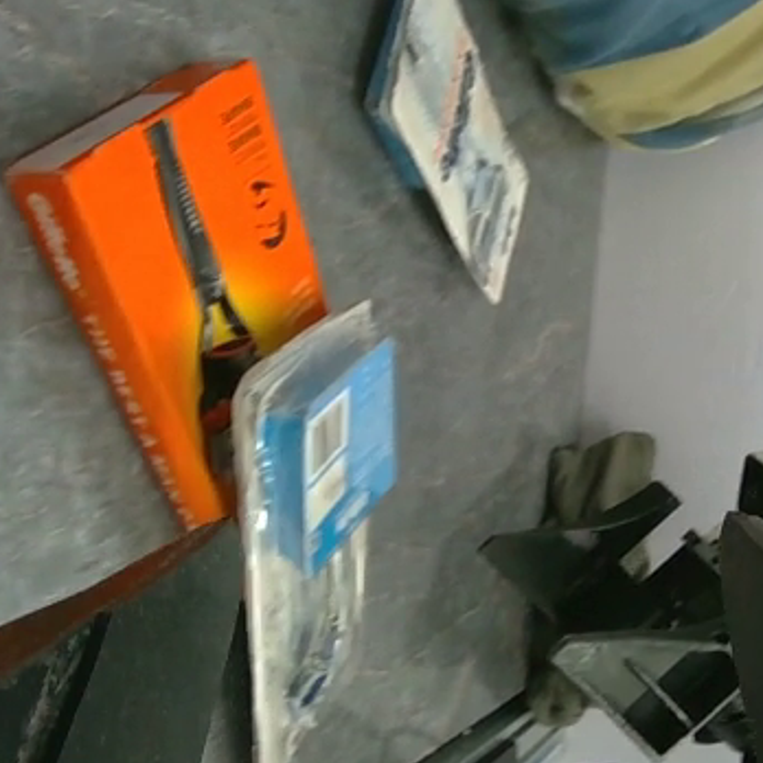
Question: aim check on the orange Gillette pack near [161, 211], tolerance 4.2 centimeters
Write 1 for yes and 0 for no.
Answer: 0

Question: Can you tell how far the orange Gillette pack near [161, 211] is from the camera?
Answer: Roughly 26.3 centimeters from the viewpoint.

